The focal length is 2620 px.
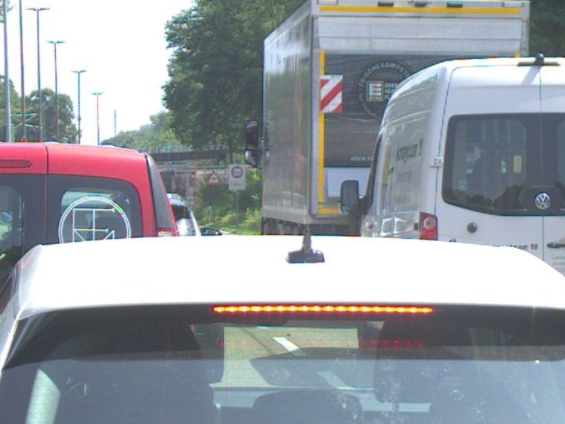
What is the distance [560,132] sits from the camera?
21011 mm

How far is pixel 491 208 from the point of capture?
2095cm

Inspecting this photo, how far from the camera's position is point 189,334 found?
462 cm

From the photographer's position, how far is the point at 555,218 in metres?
20.9
